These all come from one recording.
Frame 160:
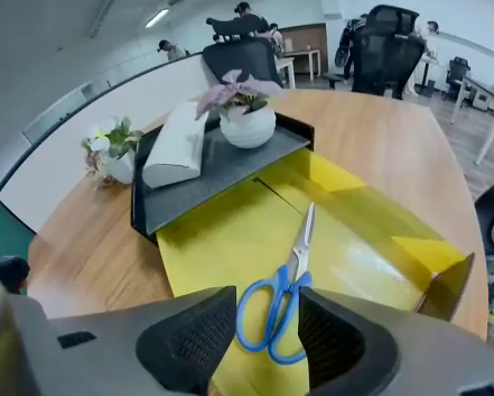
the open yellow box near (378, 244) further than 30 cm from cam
no
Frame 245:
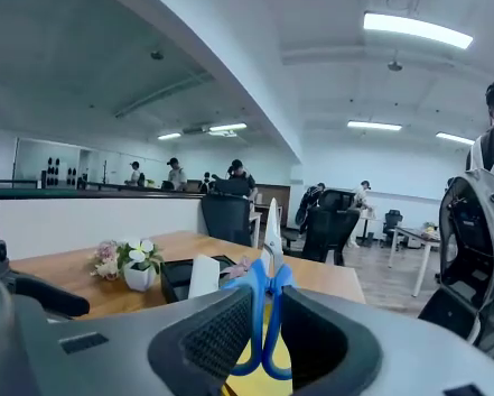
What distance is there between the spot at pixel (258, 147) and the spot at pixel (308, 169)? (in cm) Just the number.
170.2
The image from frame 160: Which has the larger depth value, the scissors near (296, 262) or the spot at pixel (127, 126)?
spot at pixel (127, 126)
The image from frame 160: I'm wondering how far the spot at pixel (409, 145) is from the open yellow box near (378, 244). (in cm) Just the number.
23.2
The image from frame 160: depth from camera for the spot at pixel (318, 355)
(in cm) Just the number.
7.1
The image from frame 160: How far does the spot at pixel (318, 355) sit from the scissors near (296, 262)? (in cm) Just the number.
8.1
